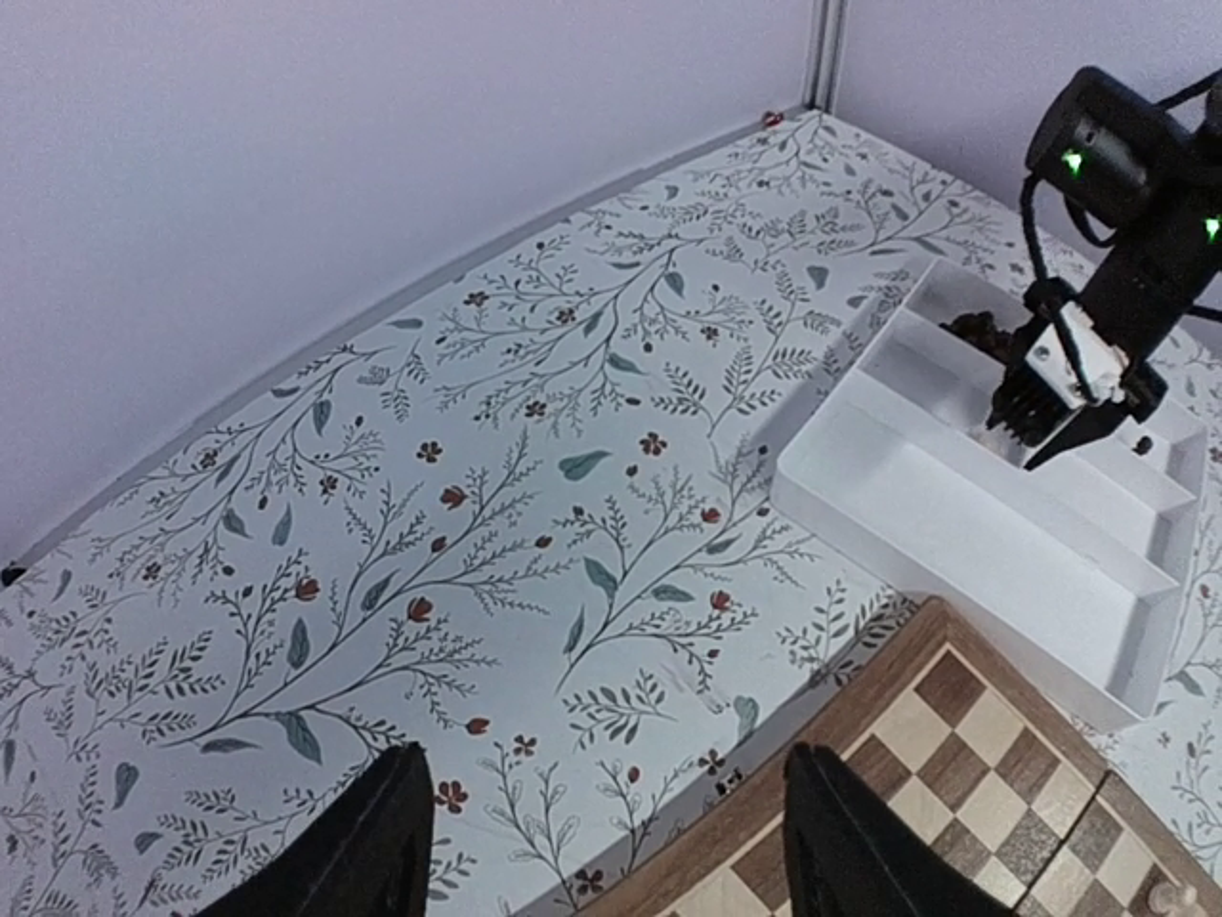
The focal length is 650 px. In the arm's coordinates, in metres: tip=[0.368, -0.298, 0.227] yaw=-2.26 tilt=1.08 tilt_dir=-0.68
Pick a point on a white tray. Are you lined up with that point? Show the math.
White tray: pixel (1066, 554)
Spot straight below the gripper: (621, 838)
Offset right in the picture ≈ 0.283 m
Offset up in the picture ≈ 0.132 m
Picture right, in the arm's axes = (cos(yaw), sin(yaw)) = (cos(-2.26), sin(-2.26)) = (-0.636, -0.772)
Picture up, in the arm's axes = (-sin(yaw), cos(yaw)) = (0.772, -0.636)
Move = offset right × picture right + offset up × picture up = 0.283 × (-0.636, -0.772) + 0.132 × (0.772, -0.636) = (-0.078, -0.302) m
New position = tip + move = (0.368, -0.298) + (-0.078, -0.302) = (0.290, -0.600) m
Length of the move = √((-0.078)² + (-0.302)²) = 0.312 m
Lined up (within 0.02 m)? 0.312 ≥ 0.02, so no
